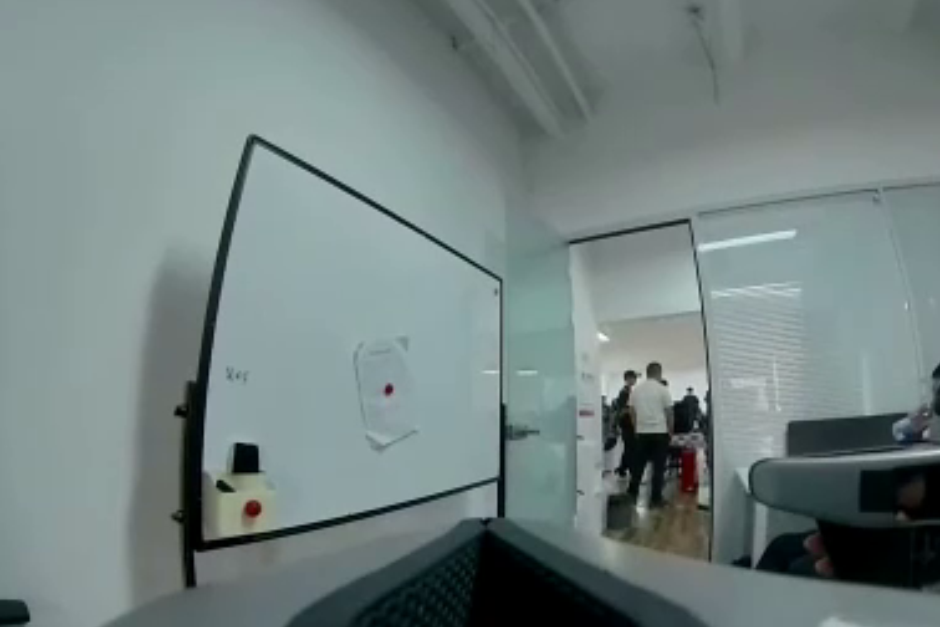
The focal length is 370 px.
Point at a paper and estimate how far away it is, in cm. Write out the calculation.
Location: (386, 399)
Edge pixels: (379, 342), (392, 443)
Size in pixels = √((392 − 379)² + (443 − 342)²) = 102 px
Physical size ≈ 29.2 cm
Distance = focal length × physical size ÷ size in pixels = 370 × 29.2 ÷ 102 = 105.9 cm
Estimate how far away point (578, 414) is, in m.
2.556
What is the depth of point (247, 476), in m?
0.626
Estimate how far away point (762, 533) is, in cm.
165.5
